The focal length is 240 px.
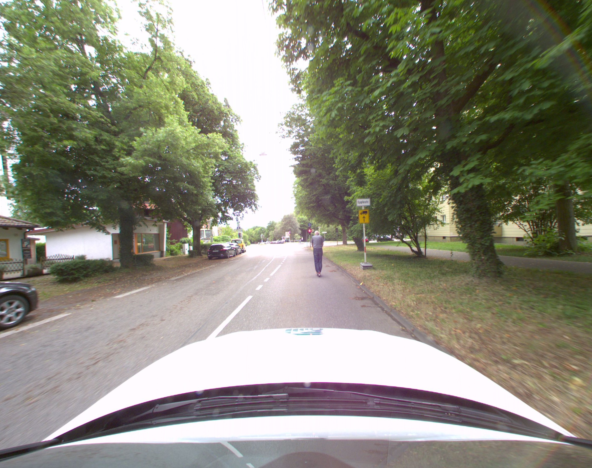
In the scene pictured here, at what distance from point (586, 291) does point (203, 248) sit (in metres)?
25.5

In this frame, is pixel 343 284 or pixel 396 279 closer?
pixel 396 279

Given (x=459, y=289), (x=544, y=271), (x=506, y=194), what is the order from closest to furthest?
(x=459, y=289)
(x=506, y=194)
(x=544, y=271)

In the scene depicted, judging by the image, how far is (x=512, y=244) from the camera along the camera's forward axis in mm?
18063

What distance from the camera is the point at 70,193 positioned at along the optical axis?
12731mm

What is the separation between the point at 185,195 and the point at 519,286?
16.9 meters

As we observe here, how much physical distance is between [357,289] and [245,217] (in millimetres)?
19334

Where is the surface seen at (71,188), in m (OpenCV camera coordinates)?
(-10.79, -2.17, 11.66)

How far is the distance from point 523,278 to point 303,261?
12322mm

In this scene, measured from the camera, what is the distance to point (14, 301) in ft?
15.5

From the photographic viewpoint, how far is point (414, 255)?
13.7 m

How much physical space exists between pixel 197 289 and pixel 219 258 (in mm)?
15980

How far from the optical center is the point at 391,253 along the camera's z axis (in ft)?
54.9

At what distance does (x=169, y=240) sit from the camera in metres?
28.7

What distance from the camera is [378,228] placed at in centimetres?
1383

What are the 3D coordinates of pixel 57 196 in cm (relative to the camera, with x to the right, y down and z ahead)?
(-994, -153, 1012)

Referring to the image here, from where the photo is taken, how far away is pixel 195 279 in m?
9.78

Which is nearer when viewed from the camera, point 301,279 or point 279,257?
point 301,279

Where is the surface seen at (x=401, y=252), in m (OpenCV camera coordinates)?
(7.74, 1.36, 17.03)

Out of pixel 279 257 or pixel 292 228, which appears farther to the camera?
pixel 292 228

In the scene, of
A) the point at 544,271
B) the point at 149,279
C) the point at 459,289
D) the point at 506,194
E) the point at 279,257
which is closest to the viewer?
the point at 459,289

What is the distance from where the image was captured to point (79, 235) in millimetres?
20786

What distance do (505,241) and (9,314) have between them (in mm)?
28095
